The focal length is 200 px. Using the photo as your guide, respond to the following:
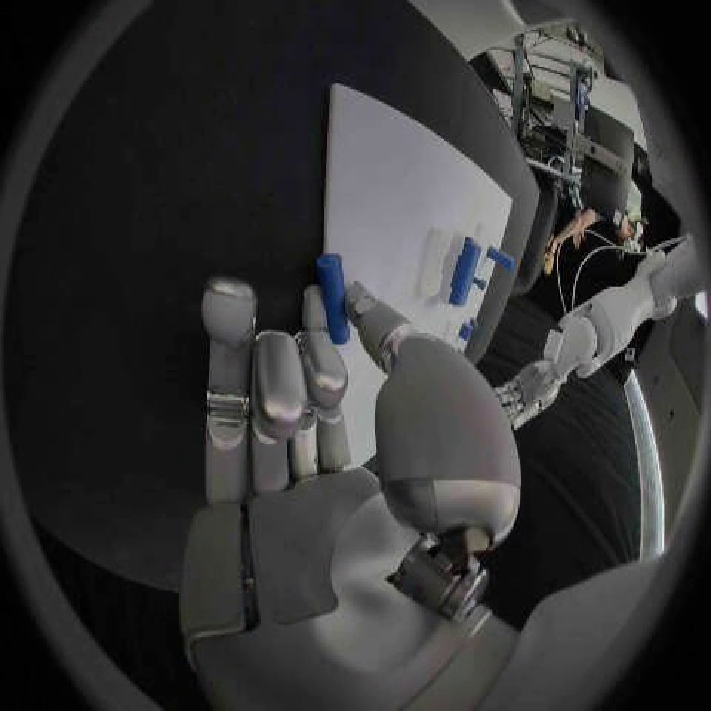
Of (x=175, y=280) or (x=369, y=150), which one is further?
(x=369, y=150)

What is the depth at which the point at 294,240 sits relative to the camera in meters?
0.105

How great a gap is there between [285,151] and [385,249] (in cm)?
9.2

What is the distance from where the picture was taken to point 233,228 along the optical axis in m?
0.082

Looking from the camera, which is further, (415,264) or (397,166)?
(415,264)

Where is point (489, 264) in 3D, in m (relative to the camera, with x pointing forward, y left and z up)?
(0.306, -0.257, 0.135)

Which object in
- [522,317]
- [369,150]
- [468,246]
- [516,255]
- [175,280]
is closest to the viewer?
[175,280]

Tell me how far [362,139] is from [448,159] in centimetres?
10.0

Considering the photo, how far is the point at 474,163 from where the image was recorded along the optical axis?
16.1 cm

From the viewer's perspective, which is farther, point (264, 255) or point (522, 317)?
point (522, 317)

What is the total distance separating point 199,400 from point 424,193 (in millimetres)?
212

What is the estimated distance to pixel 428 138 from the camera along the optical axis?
0.114 meters

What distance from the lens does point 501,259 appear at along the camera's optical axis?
0.239 meters

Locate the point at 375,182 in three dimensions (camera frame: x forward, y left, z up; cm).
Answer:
(11.2, -1.6, 9.0)

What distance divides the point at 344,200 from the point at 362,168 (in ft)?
0.068

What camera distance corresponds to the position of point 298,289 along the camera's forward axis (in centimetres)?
12.2

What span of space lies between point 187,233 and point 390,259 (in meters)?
0.138

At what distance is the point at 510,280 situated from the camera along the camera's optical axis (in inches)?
20.69

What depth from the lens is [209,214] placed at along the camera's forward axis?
0.235 ft

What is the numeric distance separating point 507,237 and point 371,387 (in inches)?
16.16

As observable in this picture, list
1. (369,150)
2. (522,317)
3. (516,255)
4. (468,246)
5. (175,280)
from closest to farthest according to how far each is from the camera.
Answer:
1. (175,280)
2. (369,150)
3. (468,246)
4. (516,255)
5. (522,317)

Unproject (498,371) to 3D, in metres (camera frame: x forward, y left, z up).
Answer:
(1.232, -1.077, -0.095)

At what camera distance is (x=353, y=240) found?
12.4cm
